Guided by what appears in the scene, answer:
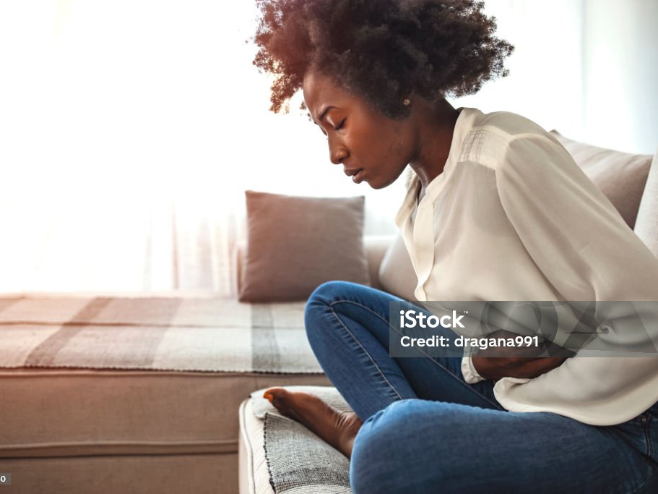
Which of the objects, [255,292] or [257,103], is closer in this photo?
[255,292]

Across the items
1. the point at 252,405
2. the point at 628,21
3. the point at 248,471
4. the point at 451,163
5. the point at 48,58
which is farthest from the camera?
the point at 48,58

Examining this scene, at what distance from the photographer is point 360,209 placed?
234cm

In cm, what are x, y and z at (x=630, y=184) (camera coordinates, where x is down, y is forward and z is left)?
(-13, 129, -63)

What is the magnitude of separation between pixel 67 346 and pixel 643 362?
131 cm

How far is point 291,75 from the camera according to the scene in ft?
3.59

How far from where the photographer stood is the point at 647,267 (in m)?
0.72

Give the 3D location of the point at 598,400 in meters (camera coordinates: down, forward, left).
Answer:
(0.19, 0.78, -0.34)

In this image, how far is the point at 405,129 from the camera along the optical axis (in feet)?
3.15

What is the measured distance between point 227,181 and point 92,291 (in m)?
0.76

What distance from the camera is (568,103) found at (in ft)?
9.01

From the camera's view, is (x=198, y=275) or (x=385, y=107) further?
(x=198, y=275)

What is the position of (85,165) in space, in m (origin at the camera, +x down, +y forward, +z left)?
(-0.35, 2.63, 1.06)

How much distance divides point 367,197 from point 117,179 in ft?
3.72

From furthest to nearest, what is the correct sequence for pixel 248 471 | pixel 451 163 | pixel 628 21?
pixel 628 21, pixel 248 471, pixel 451 163

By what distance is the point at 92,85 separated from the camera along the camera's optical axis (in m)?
2.61

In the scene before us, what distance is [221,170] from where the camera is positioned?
107 inches

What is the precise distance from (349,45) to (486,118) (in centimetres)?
24

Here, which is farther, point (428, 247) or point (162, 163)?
point (162, 163)

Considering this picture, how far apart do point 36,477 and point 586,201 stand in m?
1.30

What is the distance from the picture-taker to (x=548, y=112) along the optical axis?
282 cm

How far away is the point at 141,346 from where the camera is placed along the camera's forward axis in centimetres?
156

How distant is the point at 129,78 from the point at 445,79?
2037 mm
